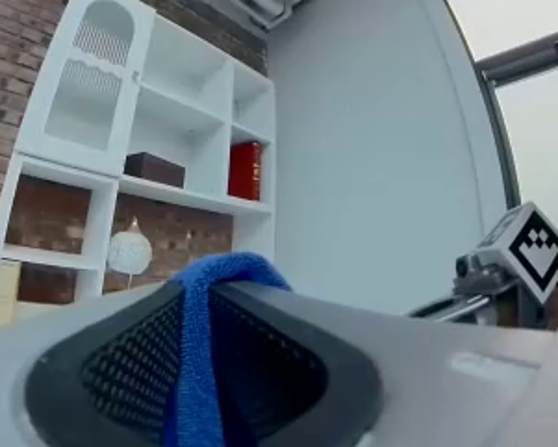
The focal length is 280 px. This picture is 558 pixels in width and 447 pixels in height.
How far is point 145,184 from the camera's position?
0.764 meters

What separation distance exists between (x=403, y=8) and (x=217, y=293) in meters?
1.722

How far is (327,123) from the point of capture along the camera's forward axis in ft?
4.904

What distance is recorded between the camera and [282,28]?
169.1 centimetres

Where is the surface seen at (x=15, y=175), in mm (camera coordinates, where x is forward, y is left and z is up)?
(467, 612, 82)

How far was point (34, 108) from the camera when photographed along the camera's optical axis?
1.551 feet

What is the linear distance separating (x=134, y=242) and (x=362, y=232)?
3.307ft

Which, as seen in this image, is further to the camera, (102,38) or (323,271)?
(323,271)

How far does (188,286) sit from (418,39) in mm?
1589

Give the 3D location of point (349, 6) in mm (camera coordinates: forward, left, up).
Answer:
(1399, -506, 1225)

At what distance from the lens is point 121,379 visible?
0.234 feet

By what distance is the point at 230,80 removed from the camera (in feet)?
3.516

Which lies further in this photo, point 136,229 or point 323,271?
point 323,271

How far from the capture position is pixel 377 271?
51.78 inches

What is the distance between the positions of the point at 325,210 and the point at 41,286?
1276 millimetres

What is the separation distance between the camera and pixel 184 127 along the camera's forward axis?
107.0cm

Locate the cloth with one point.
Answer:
[206,420]

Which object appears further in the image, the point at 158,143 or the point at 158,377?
the point at 158,143
